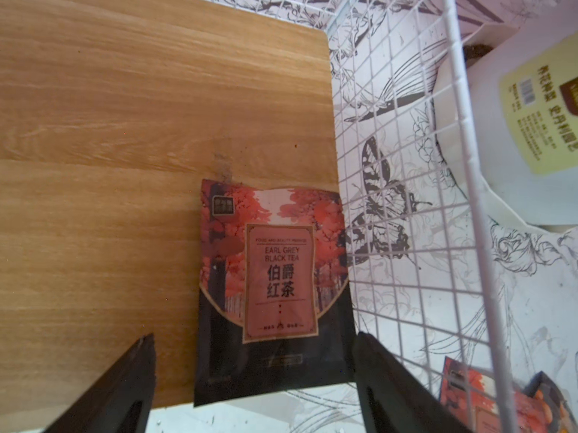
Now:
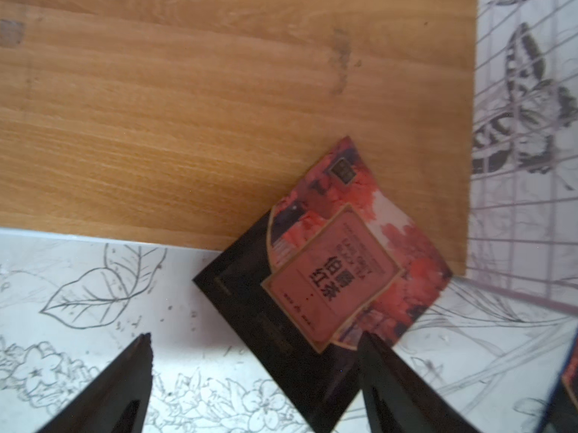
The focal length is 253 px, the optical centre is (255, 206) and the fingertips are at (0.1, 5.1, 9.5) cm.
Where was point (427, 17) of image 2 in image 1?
[296, 140]
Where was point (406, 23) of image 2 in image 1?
[279, 146]
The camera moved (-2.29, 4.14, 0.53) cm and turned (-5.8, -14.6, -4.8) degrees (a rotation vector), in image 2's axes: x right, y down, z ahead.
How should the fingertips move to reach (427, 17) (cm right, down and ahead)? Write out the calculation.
In image 1: (296, 140)
Lens distortion: small
Corrected for the turn = (296, 140) rotated by (5.8, 14.6, 4.8) degrees = (377, 112)
Disparity in y = 112 - 17 = 95 px
Pixels from centre = 112 - 206 = -94 px
Depth = (focal length * move down - pixels from centre * move ahead) / disparity = (253 * 4.14 - (-94) * 0.53) / 95 = (1047.42 - (-49.82)) / 95 = 1097.24 / 95 = 11.5 cm
Right of the camera ≈ 7.8 cm
Down from the camera ≈ -8.0 cm
From the fingertips = (right, down, depth) - fingertips = (7.8, -8.0, 11.5) - (0.1, 5.1, 9.5) = (7.7, -13.1, 2.0) cm
Is that point where the fingertips would close? no
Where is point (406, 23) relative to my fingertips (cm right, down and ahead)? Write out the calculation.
In image 1: (279, 146)
Lens distortion: small
Corrected for the turn = (279, 146) rotated by (5.8, 14.6, 4.8) degrees = (356, 119)
Disparity in y = 119 - 23 = 96 px
Pixels from centre = 119 - 206 = -87 px
Depth = (focal length * move down - pixels from centre * move ahead) / disparity = (253 * 4.14 - (-87) * 0.53) / 96 = (1047.42 - (-46.11)) / 96 = 1093.53 / 96 = 11.4 cm
Right of the camera ≈ 6.8 cm
Down from the camera ≈ -7.7 cm
From the fingertips = (right, down, depth) - fingertips = (6.8, -7.7, 11.4) - (0.1, 5.1, 9.5) = (6.7, -12.8, 1.9) cm
Is that point where the fingertips would close? no
